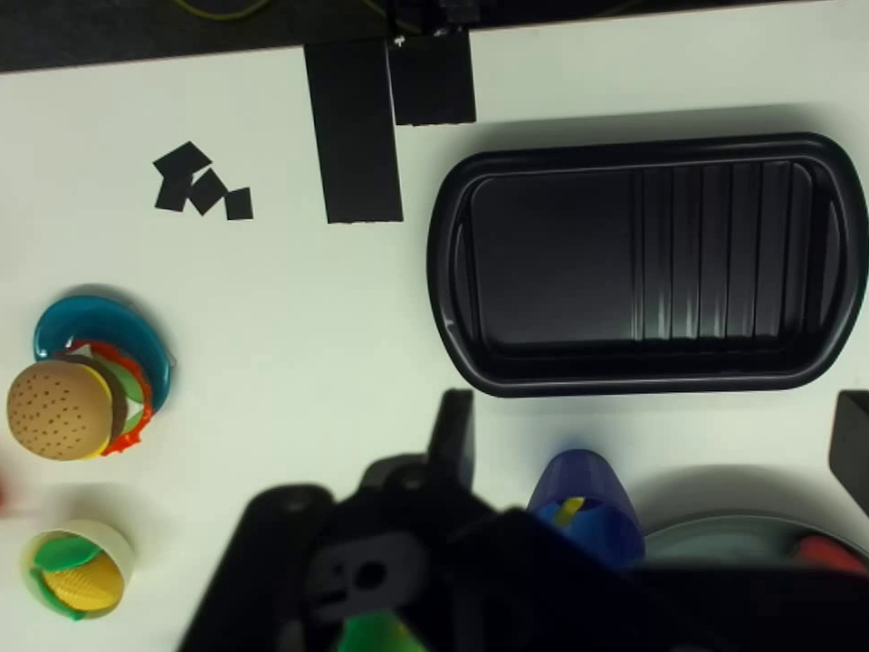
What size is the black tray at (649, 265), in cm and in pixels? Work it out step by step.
True size ≈ 25.8 cm
Edge pixels: (429, 282), (868, 256)
Apparent size = sqrt((868 - 429)^2 + (282 - 256)^2) = 440 px
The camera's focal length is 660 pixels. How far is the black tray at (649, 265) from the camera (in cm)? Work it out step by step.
Depth = focal length * true size / apparent size = 660 * 25.8 / 440 = 38.7 cm
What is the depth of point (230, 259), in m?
0.443
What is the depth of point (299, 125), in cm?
41.3
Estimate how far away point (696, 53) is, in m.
0.381
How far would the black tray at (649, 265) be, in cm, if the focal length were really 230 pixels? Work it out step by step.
Depth = focal length * true size / apparent size = 230 * 25.8 / 440 = 13.5 cm
